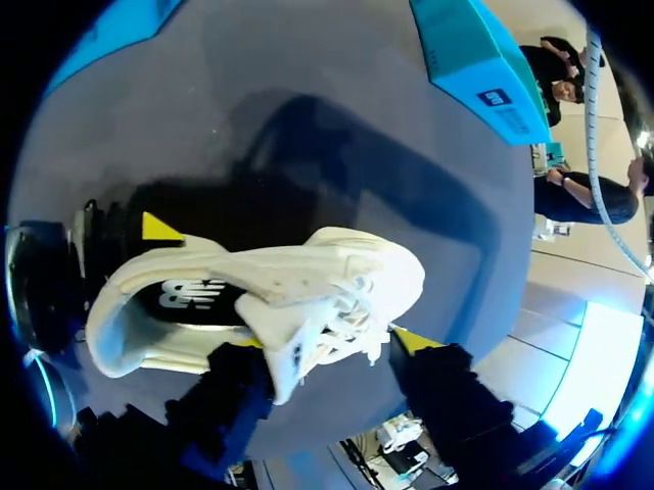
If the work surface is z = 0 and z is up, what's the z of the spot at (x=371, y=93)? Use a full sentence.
The spot at (x=371, y=93) is 0.0 in above the work surface.
